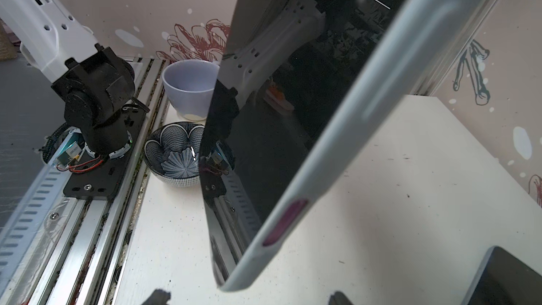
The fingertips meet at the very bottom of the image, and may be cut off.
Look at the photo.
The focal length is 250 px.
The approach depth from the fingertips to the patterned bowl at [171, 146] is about 31.1 cm.
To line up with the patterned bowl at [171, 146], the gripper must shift left.
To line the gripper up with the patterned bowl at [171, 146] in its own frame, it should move 12.3 cm left and 7.1 cm down.
